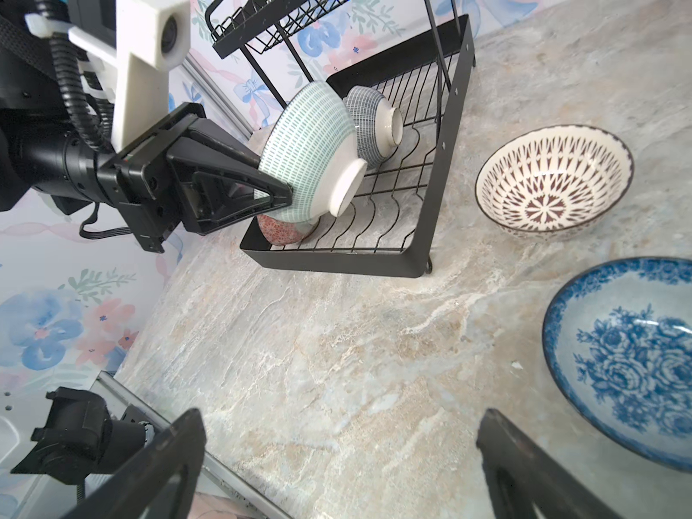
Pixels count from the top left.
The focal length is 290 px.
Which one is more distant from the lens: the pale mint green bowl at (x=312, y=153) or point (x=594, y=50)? point (x=594, y=50)
